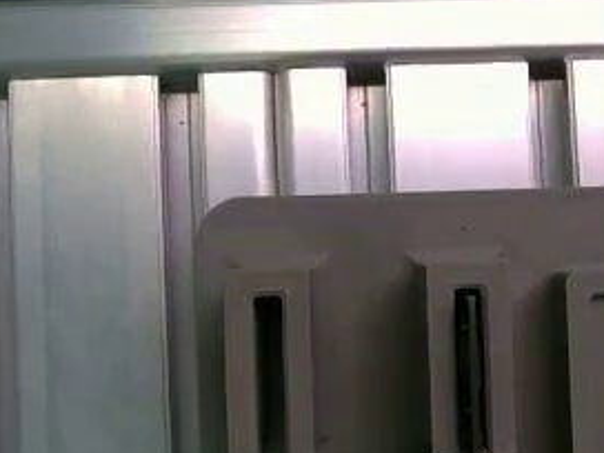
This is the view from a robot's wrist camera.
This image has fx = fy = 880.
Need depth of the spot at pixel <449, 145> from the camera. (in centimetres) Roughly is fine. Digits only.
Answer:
19
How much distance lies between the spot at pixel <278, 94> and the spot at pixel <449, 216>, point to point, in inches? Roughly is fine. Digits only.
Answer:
2
